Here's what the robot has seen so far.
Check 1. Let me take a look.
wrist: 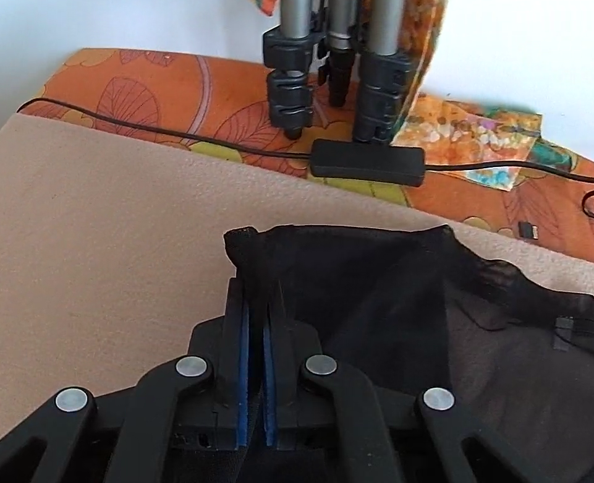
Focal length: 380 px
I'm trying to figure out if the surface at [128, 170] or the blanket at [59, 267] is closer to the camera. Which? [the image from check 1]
The blanket at [59, 267]
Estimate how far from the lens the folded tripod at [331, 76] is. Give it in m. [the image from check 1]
~0.216 meters
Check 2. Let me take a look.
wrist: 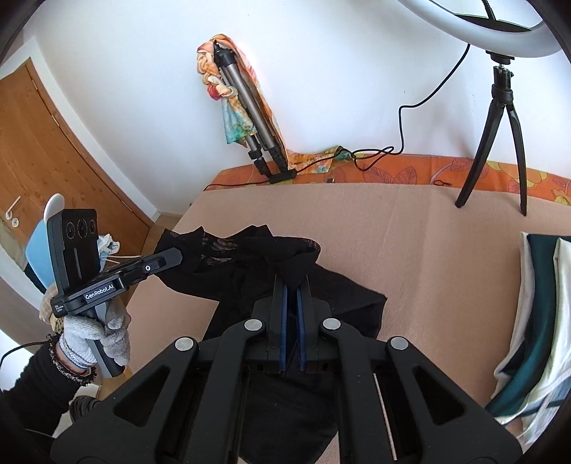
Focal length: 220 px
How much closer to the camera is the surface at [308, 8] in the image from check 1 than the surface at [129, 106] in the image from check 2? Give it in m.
0.429 meters
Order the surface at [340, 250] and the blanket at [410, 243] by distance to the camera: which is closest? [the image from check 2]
The blanket at [410, 243]
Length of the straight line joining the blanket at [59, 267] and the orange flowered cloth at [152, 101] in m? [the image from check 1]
~0.144 meters
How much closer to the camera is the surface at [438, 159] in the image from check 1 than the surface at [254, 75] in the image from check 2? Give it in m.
0.122 meters
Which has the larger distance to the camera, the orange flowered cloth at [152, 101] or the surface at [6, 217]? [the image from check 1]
The orange flowered cloth at [152, 101]
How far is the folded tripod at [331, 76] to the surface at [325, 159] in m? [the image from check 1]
~0.052 meters
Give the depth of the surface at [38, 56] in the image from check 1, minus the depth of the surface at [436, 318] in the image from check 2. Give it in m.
0.154 meters
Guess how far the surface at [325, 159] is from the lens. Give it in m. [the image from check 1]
~0.219 meters
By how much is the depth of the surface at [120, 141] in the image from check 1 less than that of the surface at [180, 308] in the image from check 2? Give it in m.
0.114 meters
